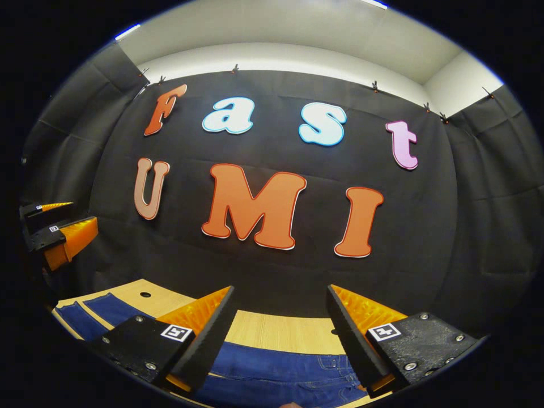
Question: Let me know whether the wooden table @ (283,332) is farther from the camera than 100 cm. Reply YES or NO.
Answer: NO.

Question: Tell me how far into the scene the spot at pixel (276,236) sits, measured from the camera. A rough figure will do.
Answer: Estimated at 73 cm.

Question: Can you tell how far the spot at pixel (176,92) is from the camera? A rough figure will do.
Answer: The depth is 88 cm.

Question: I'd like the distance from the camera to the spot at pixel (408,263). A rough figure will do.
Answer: It's 68 cm away.

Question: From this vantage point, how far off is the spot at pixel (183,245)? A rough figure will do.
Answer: It's about 77 cm away.

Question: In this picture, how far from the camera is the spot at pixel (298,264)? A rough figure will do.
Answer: Somewhere near 74 cm.

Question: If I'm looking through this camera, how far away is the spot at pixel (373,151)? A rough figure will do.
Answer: Depth: 75 cm.

